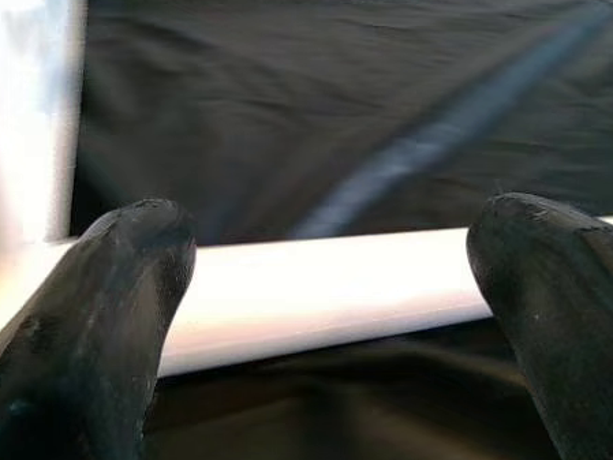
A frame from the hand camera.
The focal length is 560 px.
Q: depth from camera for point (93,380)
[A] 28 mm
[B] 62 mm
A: [B]
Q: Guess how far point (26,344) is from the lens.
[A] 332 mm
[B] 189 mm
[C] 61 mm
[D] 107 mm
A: [C]
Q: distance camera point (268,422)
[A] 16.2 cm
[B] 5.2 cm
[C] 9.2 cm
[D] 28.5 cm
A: [A]
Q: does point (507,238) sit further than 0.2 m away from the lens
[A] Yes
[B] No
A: [B]
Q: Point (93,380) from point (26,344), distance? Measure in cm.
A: 0.8 cm
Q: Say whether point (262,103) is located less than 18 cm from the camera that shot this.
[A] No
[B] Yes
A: [A]
